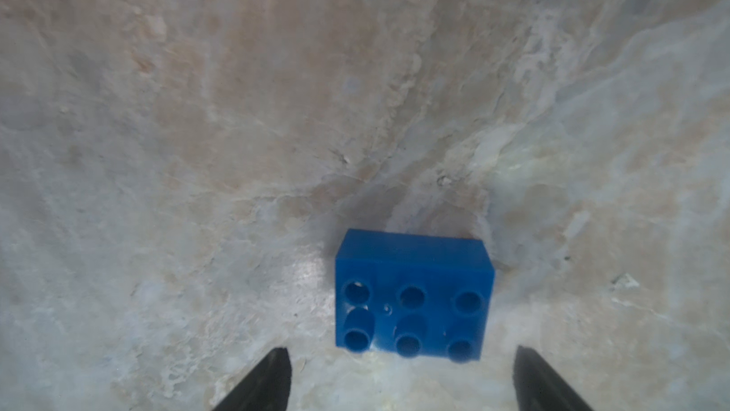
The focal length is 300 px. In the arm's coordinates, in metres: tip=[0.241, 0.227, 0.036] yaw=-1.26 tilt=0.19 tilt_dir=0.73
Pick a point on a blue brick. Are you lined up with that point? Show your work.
Blue brick: at (411, 296)
Spot straight below the gripper: (400, 360)
Gap right in the image ≈ 0.004 m
Gap up in the image ≈ 0.021 m
Image right, in the arm's axes = (cos(yaw), sin(yaw)) = (cos(-1.26), sin(-1.26)) = (0.306, -0.952)
Image up, in the arm's axes = (-sin(yaw), cos(yaw)) = (0.952, 0.306)
Move = gap right × image right + gap up × image up = 0.004 × (0.306, -0.952) + 0.021 × (0.952, 0.306) = (0.021, 0.003) m
New position = tip + move = (0.241, 0.227) + (0.021, 0.003) = (0.262, 0.230) m
Distance to move = √(0.021² + 0.003²) = 0.021 m
Lined up (within 0.02 m)? 0.021 ≥ 0.02, so no
